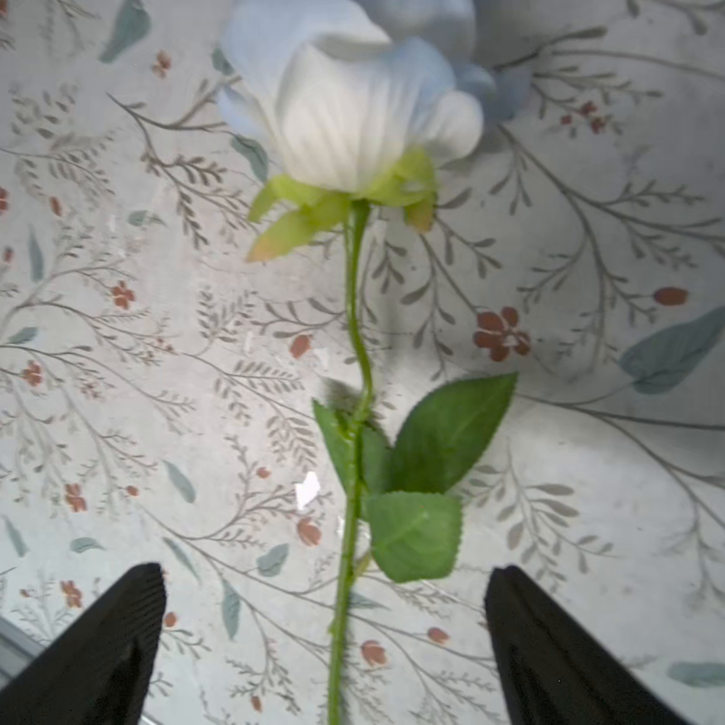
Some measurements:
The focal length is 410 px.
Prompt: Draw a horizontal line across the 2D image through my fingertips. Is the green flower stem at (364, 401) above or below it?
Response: Above

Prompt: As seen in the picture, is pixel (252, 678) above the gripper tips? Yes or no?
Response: No

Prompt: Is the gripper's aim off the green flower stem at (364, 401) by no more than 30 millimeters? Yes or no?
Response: Yes

